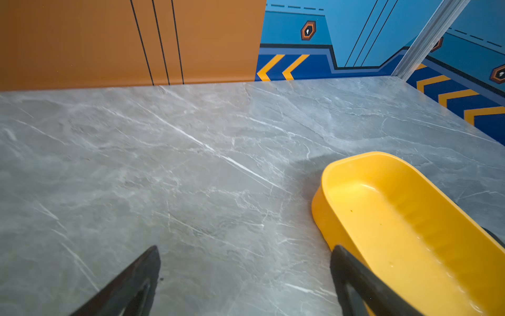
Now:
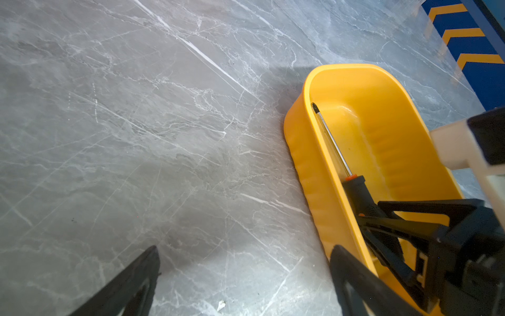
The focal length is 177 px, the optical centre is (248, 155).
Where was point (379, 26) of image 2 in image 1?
[374, 108]
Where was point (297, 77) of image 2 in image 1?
[314, 166]
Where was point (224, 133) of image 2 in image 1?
[262, 226]
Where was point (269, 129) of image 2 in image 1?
[299, 215]
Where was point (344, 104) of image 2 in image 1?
[362, 181]
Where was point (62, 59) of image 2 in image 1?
[149, 188]
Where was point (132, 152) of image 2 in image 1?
[194, 253]
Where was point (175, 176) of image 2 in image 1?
[227, 271]
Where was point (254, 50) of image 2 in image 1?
[275, 151]
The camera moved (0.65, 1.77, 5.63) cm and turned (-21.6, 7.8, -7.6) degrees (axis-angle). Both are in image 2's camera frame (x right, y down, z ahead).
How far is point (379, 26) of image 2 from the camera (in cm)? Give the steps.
In image 1: (374, 108)
Lens distortion: small, but non-square pixels can throw off triangulation
Estimated depth ≈ 41.0 cm
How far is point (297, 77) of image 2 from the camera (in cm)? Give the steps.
In image 1: (314, 166)
Lens distortion: small, but non-square pixels can throw off triangulation
Estimated depth ≈ 27.0 cm
